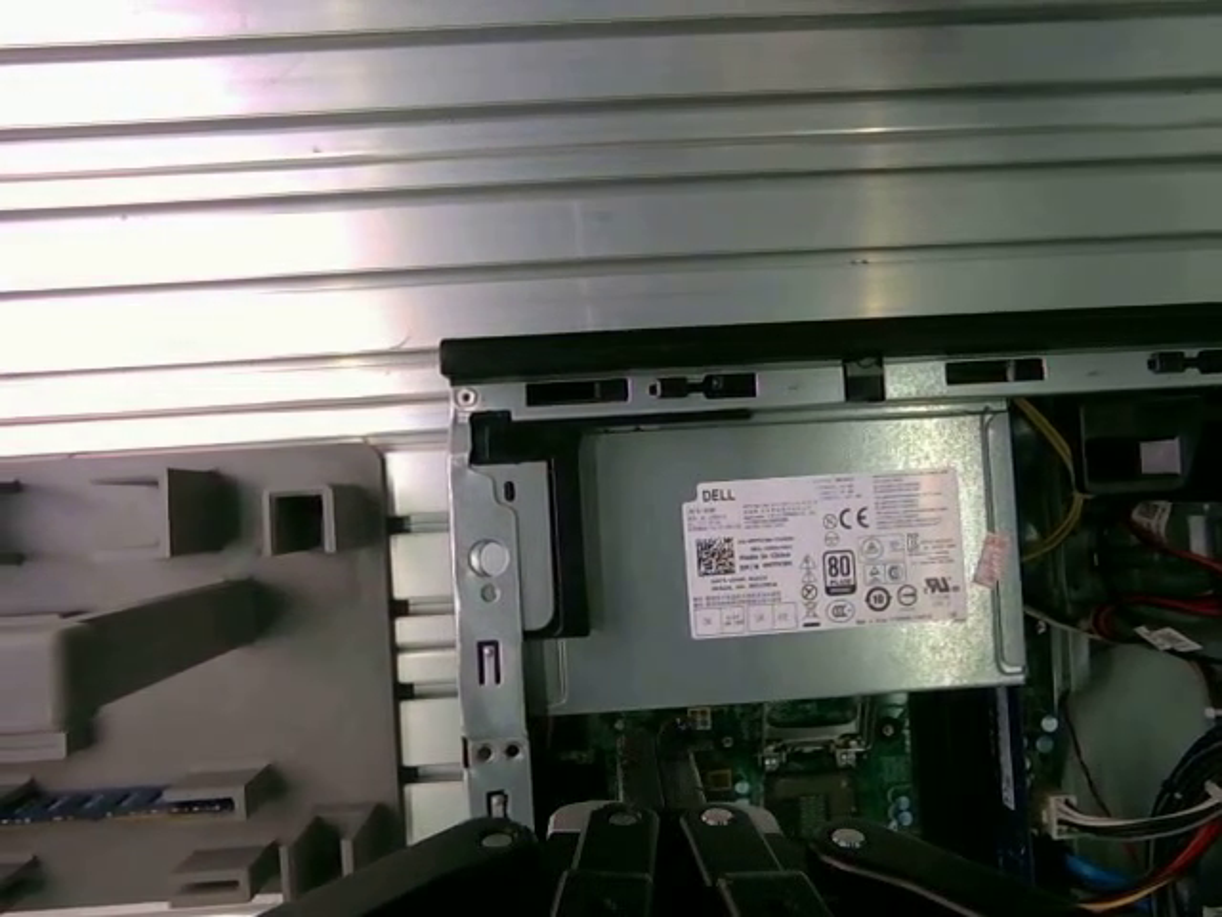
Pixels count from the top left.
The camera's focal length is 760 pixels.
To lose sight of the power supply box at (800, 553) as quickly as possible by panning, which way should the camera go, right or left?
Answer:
left
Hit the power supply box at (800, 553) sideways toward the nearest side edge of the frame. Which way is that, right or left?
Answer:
right
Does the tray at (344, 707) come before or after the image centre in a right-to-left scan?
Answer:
after
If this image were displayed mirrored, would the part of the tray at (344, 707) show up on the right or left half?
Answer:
right
